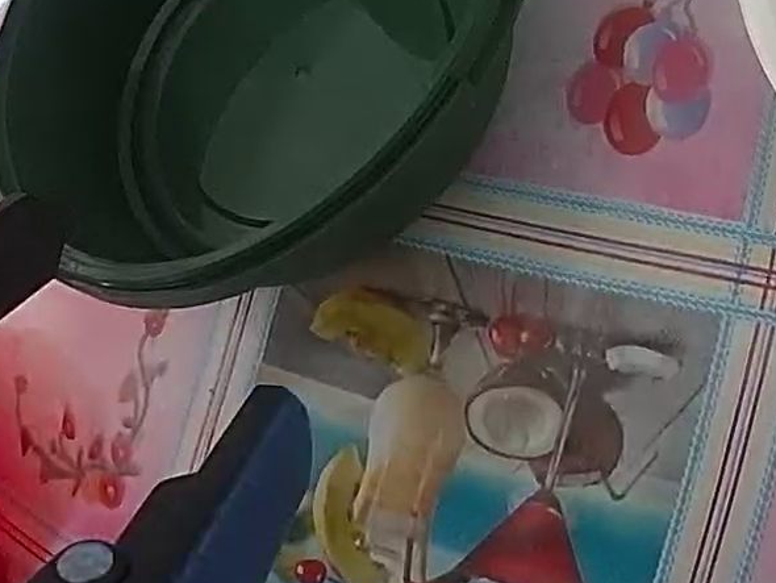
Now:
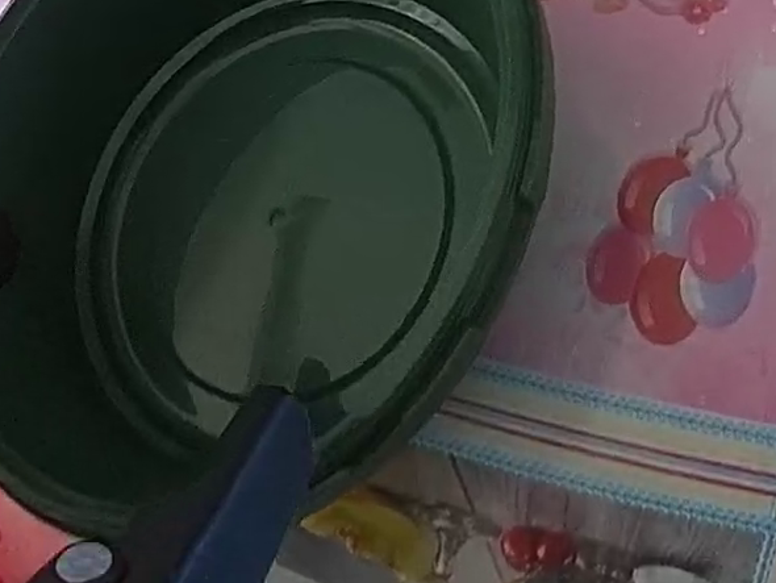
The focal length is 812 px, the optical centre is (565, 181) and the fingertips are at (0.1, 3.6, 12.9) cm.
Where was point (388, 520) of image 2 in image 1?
[389, 318]
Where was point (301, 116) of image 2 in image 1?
out of view
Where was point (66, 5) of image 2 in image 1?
out of view
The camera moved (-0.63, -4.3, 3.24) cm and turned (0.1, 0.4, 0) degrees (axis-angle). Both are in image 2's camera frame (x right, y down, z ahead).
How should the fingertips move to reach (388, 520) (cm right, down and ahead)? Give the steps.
Same point in image 1: (389, 318)
Lens distortion: too large to triangulate
Estimated depth ≈ 17.7 cm
Right of the camera ≈ -4.2 cm
Down from the camera ≈ 8.0 cm
From the fingertips = (right, down, depth) - fingertips = (-4.2, 8.0, 17.7) - (0.1, 3.6, 12.9) = (-4.3, 4.4, 4.8) cm
Between the fingers? no
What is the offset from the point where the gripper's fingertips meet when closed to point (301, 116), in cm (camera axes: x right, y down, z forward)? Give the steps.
Same point in image 1: out of view, so can't triangulate
Estimated depth ≈ 21.9 cm
Right of the camera ≈ -7.4 cm
Down from the camera ≈ -1.8 cm
From the fingertips = (right, down, depth) - fingertips = (-7.4, -1.8, 21.9) - (0.1, 3.6, 12.9) = (-7.5, -5.4, 9.0) cm
Between the fingers? no
